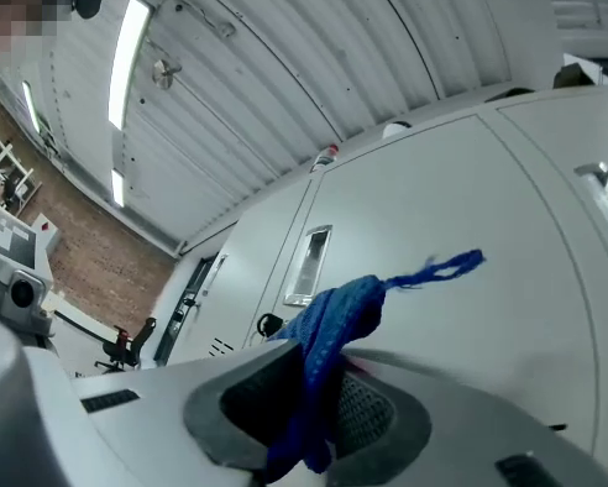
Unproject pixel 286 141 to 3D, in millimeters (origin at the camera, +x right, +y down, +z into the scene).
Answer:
(-153, -840, 1444)

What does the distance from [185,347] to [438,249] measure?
431 millimetres

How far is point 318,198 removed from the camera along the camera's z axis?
0.966 ft

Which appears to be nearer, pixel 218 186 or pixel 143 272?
pixel 218 186

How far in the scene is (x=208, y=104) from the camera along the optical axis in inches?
49.84

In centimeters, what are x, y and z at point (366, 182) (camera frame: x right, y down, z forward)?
(8.2, -8.2, 23.5)

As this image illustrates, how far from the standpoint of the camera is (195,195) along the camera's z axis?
94.75 inches

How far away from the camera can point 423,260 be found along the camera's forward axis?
125 millimetres

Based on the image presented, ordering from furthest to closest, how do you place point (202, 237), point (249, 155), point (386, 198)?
point (202, 237)
point (249, 155)
point (386, 198)

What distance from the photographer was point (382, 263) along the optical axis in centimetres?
14.9

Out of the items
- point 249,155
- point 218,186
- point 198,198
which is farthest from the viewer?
point 198,198

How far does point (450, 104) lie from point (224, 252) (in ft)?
4.450

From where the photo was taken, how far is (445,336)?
0.086 meters

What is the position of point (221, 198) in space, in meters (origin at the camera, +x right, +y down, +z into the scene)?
(-1.064, -0.589, 2.307)

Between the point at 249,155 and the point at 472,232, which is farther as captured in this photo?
the point at 249,155

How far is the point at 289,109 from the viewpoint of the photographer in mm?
1209

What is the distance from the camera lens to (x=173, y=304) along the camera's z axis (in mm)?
3121

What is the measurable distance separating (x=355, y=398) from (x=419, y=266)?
0.102 metres

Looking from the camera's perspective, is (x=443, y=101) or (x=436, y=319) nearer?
(x=436, y=319)

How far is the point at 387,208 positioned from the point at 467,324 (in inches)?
5.20

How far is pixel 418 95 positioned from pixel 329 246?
131.8 cm

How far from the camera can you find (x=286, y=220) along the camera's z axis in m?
0.322

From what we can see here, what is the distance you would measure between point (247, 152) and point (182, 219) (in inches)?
89.90
